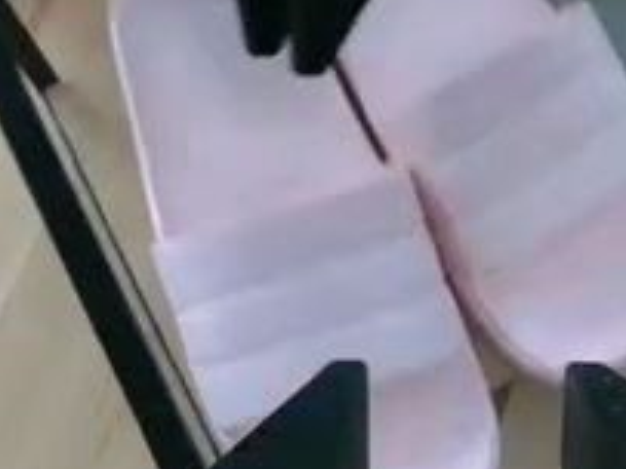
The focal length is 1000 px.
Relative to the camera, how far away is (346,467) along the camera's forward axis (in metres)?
0.08

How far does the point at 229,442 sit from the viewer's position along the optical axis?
1.167 ft

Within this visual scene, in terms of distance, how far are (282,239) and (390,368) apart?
0.06m

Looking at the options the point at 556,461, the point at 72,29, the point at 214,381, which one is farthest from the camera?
the point at 72,29

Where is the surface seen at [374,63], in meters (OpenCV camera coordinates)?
(0.025, -0.067, 0.390)

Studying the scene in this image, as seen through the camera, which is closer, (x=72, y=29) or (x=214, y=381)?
(x=214, y=381)

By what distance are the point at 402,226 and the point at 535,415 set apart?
135 millimetres

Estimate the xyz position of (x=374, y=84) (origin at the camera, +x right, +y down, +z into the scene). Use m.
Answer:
(0.024, -0.058, 0.386)

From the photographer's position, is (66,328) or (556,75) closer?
(556,75)

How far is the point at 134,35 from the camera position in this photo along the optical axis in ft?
1.30

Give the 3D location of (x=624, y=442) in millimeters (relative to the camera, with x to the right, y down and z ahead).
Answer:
(26, 18, 83)

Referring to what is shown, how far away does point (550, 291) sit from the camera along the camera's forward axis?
364 mm

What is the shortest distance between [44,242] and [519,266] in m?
0.22

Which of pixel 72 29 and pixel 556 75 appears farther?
pixel 72 29

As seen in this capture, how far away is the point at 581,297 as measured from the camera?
0.36 m

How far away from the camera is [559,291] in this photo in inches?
14.32

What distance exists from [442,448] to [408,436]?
13mm

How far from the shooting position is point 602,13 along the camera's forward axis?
0.40 m

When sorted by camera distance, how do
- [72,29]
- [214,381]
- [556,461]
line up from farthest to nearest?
[72,29], [556,461], [214,381]

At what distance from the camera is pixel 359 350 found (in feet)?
1.14

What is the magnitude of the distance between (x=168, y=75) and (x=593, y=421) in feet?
1.06

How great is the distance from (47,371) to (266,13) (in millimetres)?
204

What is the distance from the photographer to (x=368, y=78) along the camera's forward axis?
1.274ft
